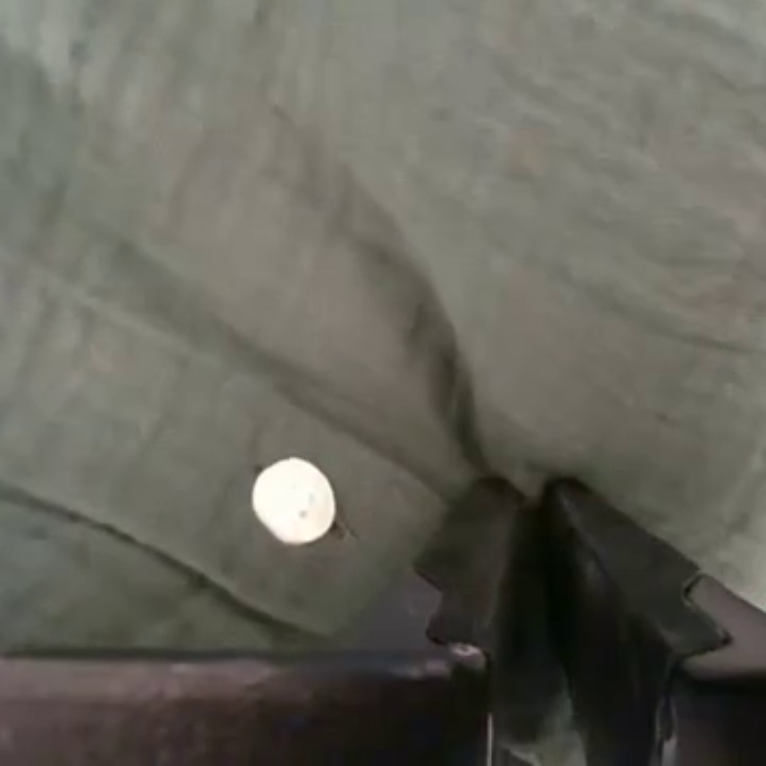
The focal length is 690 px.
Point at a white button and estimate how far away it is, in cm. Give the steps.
Location: (294, 492)
Endpoints: (275, 463), (314, 541)
Apparent span = √((314 - 275)² + (541 - 463)²) = 87 px
Actual span ≈ 1.4 cm
Depth = focal length · actual span / apparent span = 690 · 1.4 / 87 = 11.1 cm
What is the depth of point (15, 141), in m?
0.105
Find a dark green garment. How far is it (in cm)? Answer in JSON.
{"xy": [422, 243], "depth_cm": 10.5}
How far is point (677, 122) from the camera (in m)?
0.100
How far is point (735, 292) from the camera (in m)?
0.100
